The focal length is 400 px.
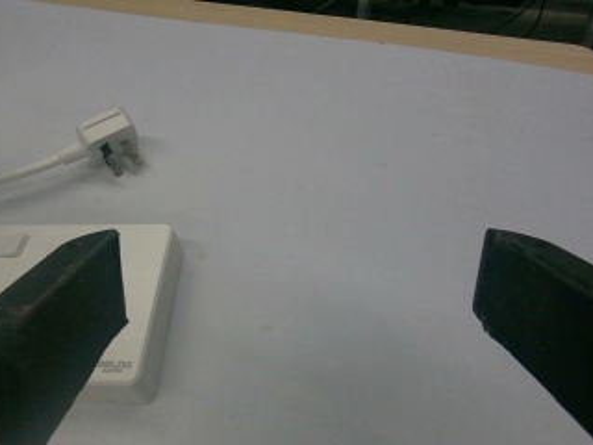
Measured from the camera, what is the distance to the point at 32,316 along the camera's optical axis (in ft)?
0.196

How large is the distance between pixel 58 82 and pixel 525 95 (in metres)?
0.403

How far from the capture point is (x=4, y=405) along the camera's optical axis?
0.189 ft

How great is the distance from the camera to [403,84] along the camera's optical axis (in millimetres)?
343

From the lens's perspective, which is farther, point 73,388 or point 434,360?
point 434,360

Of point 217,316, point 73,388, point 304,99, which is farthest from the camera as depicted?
point 304,99

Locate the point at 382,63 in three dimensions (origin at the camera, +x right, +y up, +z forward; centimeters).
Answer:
(7.6, 14.1, 36.5)

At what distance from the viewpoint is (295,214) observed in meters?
0.250

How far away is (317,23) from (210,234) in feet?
1.006

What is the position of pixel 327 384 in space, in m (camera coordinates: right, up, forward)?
(0.013, -0.073, 0.183)

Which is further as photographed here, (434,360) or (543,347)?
(434,360)

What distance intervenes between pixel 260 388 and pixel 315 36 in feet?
1.127

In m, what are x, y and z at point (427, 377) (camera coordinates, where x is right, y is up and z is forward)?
(0.058, -0.070, 0.186)

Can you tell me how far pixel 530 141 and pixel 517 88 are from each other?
0.226 feet

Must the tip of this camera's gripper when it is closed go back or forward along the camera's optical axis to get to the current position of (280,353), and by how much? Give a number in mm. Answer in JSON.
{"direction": "forward", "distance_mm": 79}

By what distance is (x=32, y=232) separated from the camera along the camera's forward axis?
20.9cm

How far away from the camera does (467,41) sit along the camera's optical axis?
1.371ft

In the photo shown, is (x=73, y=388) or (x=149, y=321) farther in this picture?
(x=149, y=321)

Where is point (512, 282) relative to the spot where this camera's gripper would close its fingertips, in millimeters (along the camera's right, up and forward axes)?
(46, -6, -25)

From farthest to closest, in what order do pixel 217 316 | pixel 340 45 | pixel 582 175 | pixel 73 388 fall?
pixel 340 45 → pixel 582 175 → pixel 217 316 → pixel 73 388

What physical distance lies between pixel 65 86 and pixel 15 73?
0.069 meters

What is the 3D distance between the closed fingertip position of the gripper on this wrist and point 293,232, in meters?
0.127

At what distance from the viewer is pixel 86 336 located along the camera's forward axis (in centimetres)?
7.5

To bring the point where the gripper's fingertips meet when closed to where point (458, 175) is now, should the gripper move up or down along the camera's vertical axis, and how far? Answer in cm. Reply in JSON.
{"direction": "up", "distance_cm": 3.7}

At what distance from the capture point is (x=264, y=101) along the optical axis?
0.330 meters

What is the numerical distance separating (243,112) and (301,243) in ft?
0.456

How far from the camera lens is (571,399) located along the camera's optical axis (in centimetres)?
7.6
